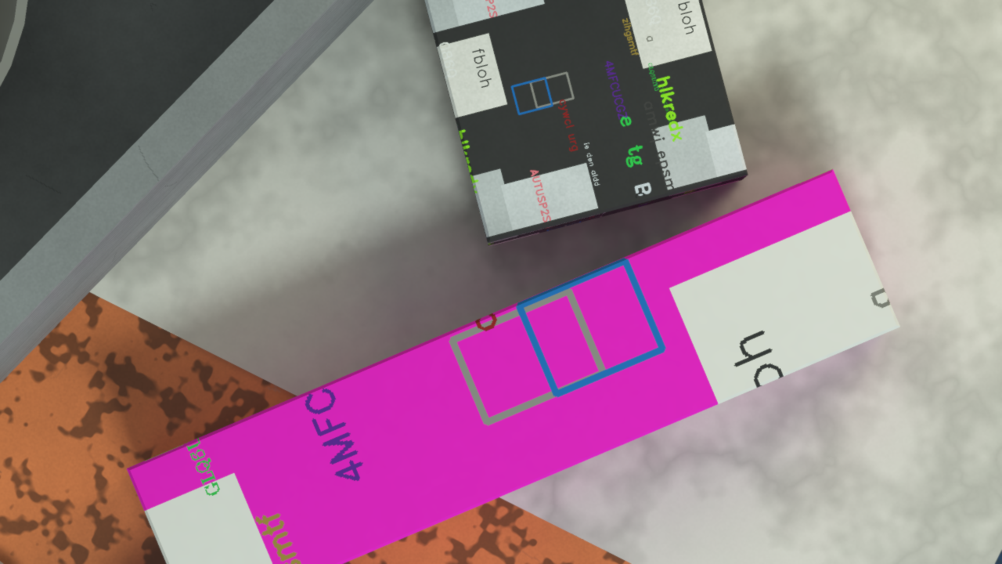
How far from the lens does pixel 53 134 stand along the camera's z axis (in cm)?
103.7

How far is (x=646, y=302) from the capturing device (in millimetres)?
1002

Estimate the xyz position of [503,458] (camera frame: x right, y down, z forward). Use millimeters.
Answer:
(1, 47, 1001)

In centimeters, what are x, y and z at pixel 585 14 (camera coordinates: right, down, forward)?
(2.3, -7.3, 101.2)

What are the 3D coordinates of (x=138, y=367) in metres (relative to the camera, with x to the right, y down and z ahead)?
(-0.101, 0.024, 1.039)

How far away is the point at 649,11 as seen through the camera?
3.321ft

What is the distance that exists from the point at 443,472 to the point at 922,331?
14.3 cm

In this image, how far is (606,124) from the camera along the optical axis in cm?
101.2

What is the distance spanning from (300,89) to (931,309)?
18.6 centimetres

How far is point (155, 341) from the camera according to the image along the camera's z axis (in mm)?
1039

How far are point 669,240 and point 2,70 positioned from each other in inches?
7.24

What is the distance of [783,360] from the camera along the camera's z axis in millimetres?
1002

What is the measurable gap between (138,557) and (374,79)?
14.8cm

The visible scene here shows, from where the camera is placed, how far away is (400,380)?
1002 mm

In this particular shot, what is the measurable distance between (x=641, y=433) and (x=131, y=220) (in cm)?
14.8

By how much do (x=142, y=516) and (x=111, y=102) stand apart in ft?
0.38

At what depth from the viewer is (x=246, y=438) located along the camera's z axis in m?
1.00

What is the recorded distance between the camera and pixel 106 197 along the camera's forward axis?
3.164ft
